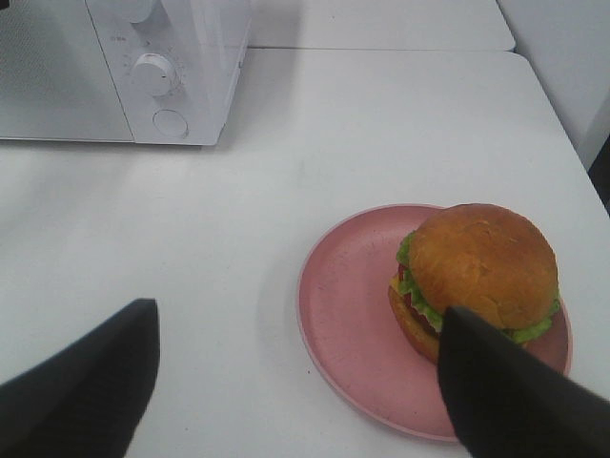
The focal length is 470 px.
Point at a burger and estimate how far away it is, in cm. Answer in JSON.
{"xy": [475, 257], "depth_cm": 29.8}
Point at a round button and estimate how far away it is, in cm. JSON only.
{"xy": [168, 121], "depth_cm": 50.8}
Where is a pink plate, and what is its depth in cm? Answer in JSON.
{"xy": [358, 347], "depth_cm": 35.8}
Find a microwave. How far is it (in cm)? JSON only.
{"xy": [96, 71], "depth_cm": 46.4}
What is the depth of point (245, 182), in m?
0.515
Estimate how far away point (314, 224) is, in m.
0.466
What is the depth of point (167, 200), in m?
0.504
